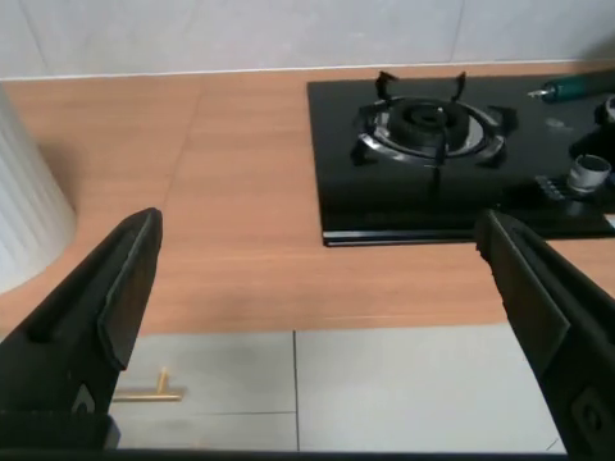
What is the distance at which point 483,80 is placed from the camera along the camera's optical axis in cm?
72.4

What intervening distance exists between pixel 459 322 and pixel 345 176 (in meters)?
0.23

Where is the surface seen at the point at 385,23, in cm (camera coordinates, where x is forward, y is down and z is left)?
(75.2, -37.1, -13.8)

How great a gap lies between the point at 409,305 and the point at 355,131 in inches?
11.85

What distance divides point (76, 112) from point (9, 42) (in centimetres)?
24.8

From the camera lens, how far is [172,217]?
1.573ft

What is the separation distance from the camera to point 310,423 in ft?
1.97

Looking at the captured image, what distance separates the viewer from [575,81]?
533 millimetres

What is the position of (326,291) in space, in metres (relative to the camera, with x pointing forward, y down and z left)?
(0.402, 0.058, -0.017)

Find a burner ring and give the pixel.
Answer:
(433, 121)

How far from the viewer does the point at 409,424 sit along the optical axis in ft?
2.03

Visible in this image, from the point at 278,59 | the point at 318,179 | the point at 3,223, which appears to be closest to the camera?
the point at 3,223

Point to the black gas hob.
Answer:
(395,191)

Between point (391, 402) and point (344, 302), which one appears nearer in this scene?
point (344, 302)

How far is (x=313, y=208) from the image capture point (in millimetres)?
489

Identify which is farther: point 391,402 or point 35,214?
point 391,402

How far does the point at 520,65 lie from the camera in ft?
2.59

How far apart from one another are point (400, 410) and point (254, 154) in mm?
404

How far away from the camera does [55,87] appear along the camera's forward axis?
29.14 inches
